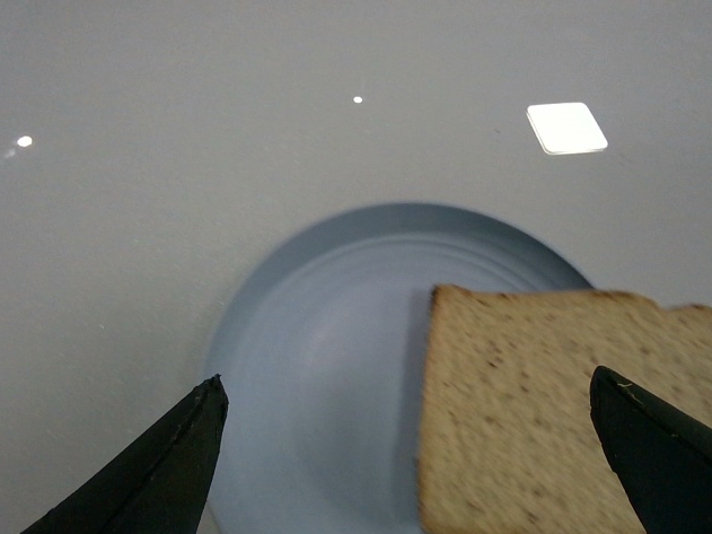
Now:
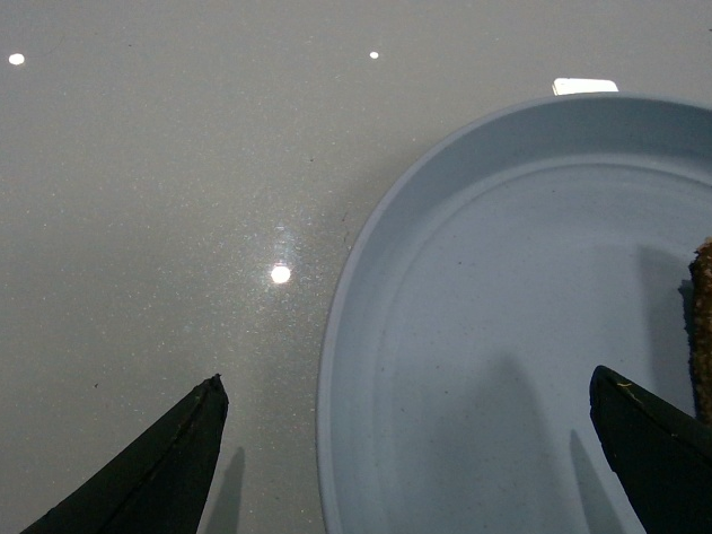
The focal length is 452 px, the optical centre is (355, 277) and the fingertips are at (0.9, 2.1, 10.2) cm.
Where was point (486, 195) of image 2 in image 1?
[319, 267]
